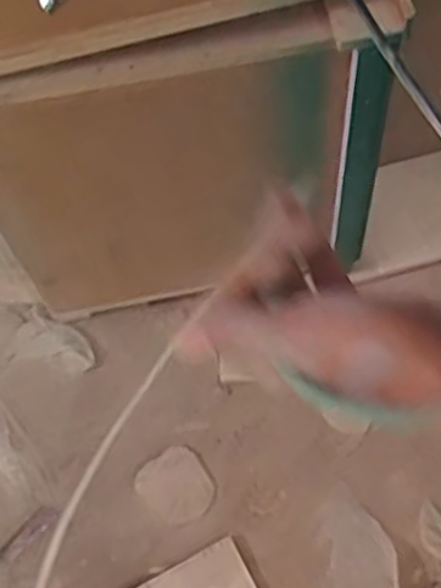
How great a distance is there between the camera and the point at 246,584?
1.267 meters

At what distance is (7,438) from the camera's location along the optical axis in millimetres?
1433

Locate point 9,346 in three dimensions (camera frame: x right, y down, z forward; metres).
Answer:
(-0.400, 0.099, 1.519)

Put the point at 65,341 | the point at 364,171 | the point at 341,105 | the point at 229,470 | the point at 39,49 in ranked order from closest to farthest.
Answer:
the point at 39,49
the point at 341,105
the point at 364,171
the point at 229,470
the point at 65,341

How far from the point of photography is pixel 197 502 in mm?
1328

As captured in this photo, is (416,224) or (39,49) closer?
(39,49)

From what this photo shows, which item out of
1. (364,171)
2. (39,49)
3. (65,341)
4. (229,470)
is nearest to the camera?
(39,49)

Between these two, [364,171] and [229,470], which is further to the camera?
[229,470]

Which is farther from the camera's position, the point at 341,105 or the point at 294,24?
the point at 341,105

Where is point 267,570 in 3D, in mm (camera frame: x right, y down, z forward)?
(78, 453, 1288)

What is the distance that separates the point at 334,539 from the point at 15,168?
0.785 metres

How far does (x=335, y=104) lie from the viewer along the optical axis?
1062mm

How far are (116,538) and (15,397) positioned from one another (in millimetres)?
324

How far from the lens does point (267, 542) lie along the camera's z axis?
130.8 cm

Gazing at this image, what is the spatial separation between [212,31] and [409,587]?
928mm

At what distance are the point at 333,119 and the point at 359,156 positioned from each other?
10.4cm

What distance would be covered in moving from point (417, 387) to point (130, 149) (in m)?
0.819

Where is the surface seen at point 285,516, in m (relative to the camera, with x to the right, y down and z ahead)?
(0.111, 0.378, 1.329)

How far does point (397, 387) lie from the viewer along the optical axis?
1.045 feet

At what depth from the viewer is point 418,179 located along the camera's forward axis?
5.136 feet

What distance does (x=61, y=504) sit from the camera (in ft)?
4.417

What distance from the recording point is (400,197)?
1555mm

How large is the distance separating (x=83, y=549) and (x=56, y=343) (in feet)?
1.266
